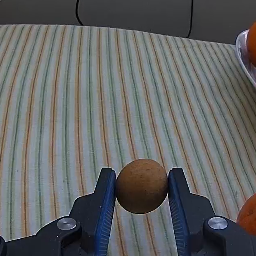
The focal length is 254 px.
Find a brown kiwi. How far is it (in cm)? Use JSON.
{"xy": [141, 186], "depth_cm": 10.9}
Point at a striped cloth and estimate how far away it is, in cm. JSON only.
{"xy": [2, 104], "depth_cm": 17.5}
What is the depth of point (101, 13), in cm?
43.8
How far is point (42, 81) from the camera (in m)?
0.20
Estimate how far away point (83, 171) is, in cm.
15.8
